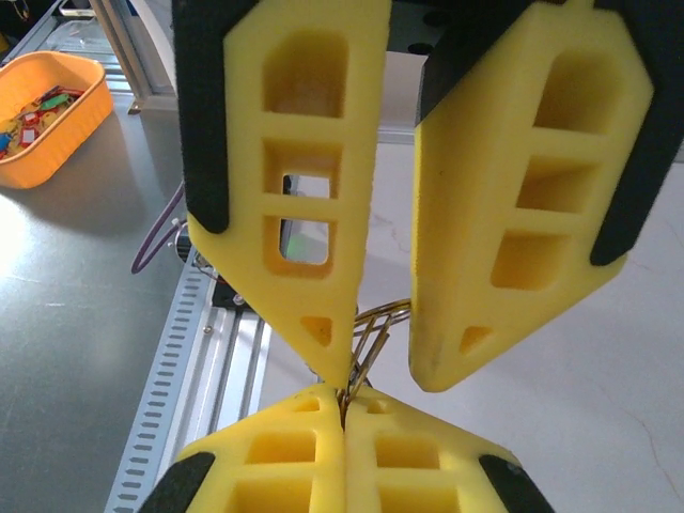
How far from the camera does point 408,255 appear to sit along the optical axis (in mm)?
553

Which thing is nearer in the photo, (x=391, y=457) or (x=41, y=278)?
(x=391, y=457)

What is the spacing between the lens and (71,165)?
2.090 feet

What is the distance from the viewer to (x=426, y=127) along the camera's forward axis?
9.6cm

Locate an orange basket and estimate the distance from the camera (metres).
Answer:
[48, 107], 0.686 metres

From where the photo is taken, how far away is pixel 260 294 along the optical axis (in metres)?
0.067

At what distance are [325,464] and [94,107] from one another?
2.464ft

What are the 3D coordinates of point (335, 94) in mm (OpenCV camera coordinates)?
(-1, -25, 66)

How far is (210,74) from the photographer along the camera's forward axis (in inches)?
2.12

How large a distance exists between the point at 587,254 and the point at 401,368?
42.7cm

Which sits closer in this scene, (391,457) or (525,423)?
(391,457)

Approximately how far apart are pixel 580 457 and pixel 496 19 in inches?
19.16

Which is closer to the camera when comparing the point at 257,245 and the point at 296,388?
the point at 257,245

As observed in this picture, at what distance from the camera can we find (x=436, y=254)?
0.080m

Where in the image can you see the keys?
(376, 322)

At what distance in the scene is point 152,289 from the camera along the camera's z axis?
52.4 cm

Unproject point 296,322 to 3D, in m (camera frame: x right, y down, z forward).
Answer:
(-0.007, 0.011, 0.069)

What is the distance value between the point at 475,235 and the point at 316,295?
26mm

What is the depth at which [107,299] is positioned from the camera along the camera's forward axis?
20.27 inches
